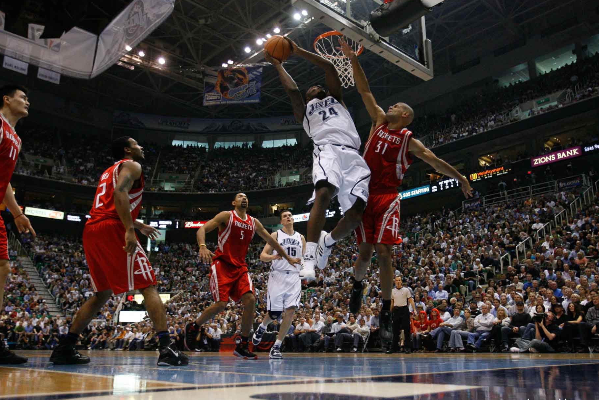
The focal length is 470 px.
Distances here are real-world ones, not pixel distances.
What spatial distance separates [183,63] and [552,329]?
23314 mm

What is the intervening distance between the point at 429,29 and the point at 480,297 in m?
17.4

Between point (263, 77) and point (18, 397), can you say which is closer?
point (18, 397)

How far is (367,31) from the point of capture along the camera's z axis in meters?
6.85

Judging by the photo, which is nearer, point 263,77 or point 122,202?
point 122,202

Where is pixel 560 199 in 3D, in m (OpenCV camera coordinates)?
(9.27, -0.02, 16.43)

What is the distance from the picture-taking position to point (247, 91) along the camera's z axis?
22.6 metres

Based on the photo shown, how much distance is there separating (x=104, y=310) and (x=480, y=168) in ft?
62.0

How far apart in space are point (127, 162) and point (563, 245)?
12516 mm

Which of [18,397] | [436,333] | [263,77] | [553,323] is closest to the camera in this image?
[18,397]

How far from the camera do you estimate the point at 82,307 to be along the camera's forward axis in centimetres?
392

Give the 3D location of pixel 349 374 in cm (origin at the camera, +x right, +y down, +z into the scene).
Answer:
(28, 99, 265)

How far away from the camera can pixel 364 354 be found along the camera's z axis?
25.7ft

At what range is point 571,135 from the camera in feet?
73.0

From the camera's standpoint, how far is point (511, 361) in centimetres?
413

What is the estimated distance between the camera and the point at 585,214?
1375 cm

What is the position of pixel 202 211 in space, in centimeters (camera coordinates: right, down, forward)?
(-684, 81, 3294)

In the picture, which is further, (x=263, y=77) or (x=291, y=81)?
(x=263, y=77)

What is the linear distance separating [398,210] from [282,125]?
29.1 metres

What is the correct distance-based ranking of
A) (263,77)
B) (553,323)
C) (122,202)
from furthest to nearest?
(263,77)
(553,323)
(122,202)

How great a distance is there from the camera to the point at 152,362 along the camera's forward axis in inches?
179

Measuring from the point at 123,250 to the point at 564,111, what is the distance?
21.2 m

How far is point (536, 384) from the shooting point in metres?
1.85
